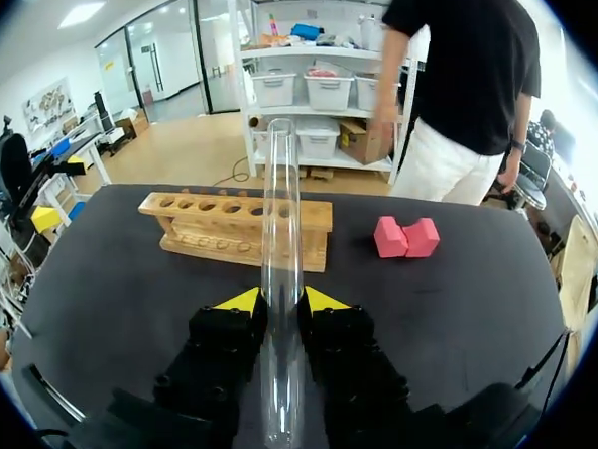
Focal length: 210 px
distance the spot at pixel 431,265 to the rack at 231,231 (metres): 0.287
the rack at 231,231 depth (metres): 0.284
the spot at pixel 132,110 depth estimate (metres): 2.550
the spot at pixel 342,133 vs the spot at pixel 409,375 depth delta (metres): 1.340
